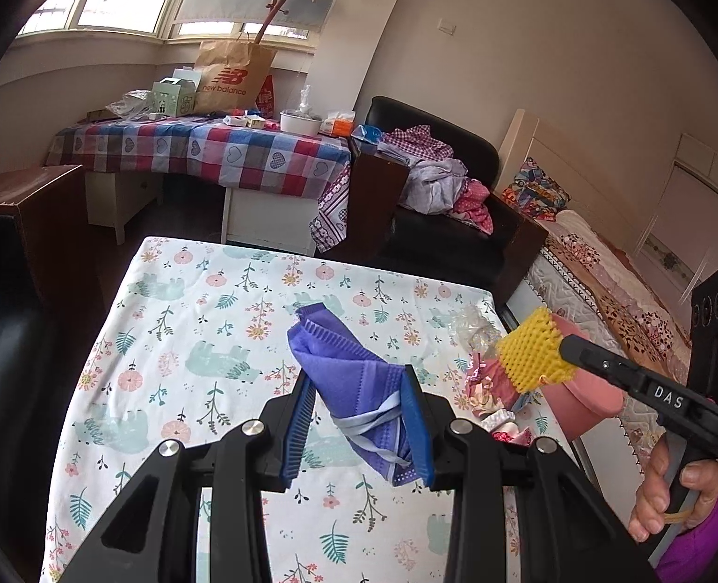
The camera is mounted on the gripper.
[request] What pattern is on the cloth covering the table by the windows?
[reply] Plaid checks with hearts
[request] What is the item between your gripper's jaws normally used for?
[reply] Covering the nose and mouth
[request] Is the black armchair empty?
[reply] No, there are clothes or fabrics piled on it.
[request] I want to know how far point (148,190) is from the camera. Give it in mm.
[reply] 1070 mm
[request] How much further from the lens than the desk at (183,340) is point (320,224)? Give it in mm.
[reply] 757 mm
